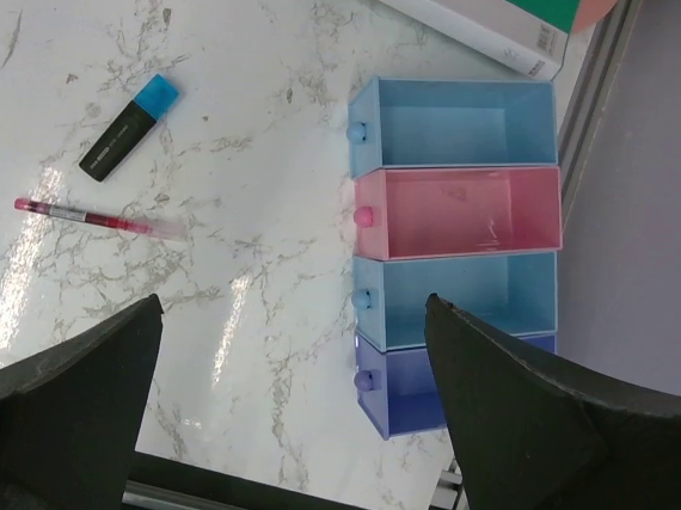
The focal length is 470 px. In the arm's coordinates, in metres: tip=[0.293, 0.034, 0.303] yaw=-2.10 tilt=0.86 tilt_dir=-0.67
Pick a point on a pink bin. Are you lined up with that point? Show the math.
Pink bin: at (415, 213)
Where the gripper would land if lowered straight down: (243, 262)
Gap right in the image ≈ 0.167 m
Gap up in the image ≈ 0.047 m
Image right, in the arm's axes = (cos(yaw), sin(yaw)) = (cos(-2.10), sin(-2.10)) = (-0.505, -0.863)
Image up, in the arm's axes = (-sin(yaw), cos(yaw)) = (0.863, -0.505)
Move = gap right × image right + gap up × image up = 0.167 × (-0.505, -0.863) + 0.047 × (0.863, -0.505) = (-0.044, -0.168) m
New position = tip + move = (0.293, 0.034) + (-0.044, -0.168) = (0.249, -0.134) m
Distance to move = √((-0.044)² + (-0.168)²) = 0.174 m
Lined up (within 0.02 m)? 0.174 ≥ 0.02, so no
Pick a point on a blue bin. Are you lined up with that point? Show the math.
Blue bin: at (408, 123)
Where the gripper would land if lowered straight down: (243, 262)
Gap right in the image ≈ 0.158 m
Gap up in the image ≈ 0.133 m
Image right, in the arm's axes = (cos(yaw), sin(yaw)) = (cos(-2.10), sin(-2.10)) = (-0.505, -0.863)
Image up, in the arm's axes = (-sin(yaw), cos(yaw)) = (0.863, -0.505)
Move = gap right × image right + gap up × image up = 0.158 × (-0.505, -0.863) + 0.133 × (0.863, -0.505) = (0.035, -0.204) m
New position = tip + move = (0.293, 0.034) + (0.035, -0.204) = (0.328, -0.170) m
Distance to move = √(0.035² + (-0.204)²) = 0.207 m
Lined up (within 0.02 m)? 0.207 ≥ 0.02, so no
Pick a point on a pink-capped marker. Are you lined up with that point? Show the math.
Pink-capped marker: at (158, 229)
Where the gripper would land if lowered straight down: (243, 262)
Gap right in the image ≈ -0.077 m
Gap up in the image ≈ 0.030 m
Image right, in the arm's axes = (cos(yaw), sin(yaw)) = (cos(-2.10), sin(-2.10)) = (-0.505, -0.863)
Image up, in the arm's axes = (-sin(yaw), cos(yaw)) = (0.863, -0.505)
Move = gap right × image right + gap up × image up = -0.077 × (-0.505, -0.863) + 0.030 × (0.863, -0.505) = (0.065, 0.051) m
New position = tip + move = (0.293, 0.034) + (0.065, 0.051) = (0.358, 0.085) m
Distance to move = √(0.065² + 0.051²) = 0.083 m
Lined up (within 0.02 m)? 0.083 ≥ 0.02, so no
